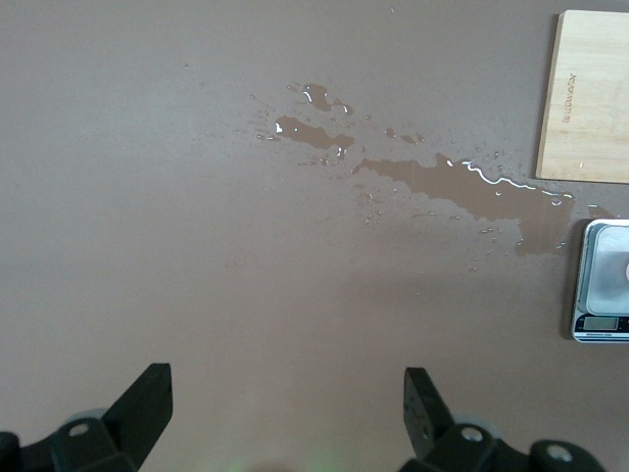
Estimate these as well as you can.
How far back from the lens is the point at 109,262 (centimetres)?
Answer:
About 63 centimetres
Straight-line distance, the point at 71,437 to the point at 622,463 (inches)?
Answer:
About 36 inches
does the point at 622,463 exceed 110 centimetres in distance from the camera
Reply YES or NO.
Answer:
NO
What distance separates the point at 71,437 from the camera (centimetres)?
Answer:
About 10 centimetres
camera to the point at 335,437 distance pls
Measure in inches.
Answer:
About 27 inches
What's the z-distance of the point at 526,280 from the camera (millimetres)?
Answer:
About 645 millimetres
